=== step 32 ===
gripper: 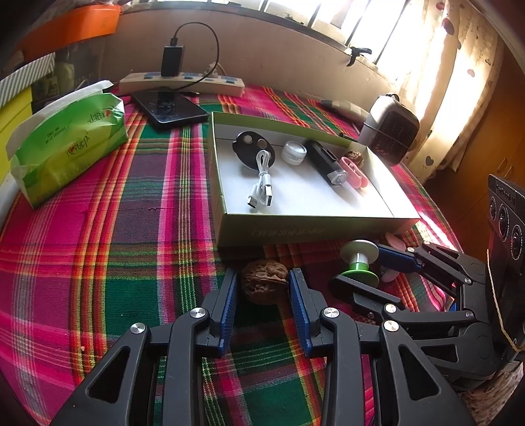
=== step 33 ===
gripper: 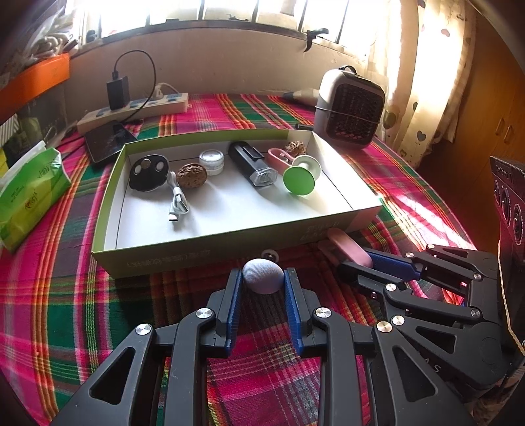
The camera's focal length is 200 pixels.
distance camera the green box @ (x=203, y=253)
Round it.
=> 5 inches
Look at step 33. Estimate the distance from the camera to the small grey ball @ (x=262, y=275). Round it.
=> 4 inches
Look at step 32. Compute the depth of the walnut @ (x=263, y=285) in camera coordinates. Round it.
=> 4 inches
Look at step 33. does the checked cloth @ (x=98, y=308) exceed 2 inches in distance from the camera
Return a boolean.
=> True
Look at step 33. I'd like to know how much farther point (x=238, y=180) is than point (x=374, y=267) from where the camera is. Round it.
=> 3 inches
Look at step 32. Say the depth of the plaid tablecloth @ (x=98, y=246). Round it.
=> 4 inches
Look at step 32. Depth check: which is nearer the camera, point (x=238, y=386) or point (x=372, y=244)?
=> Point (x=238, y=386)
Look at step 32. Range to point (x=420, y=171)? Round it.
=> 29 inches
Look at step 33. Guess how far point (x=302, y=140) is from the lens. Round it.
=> 10 inches
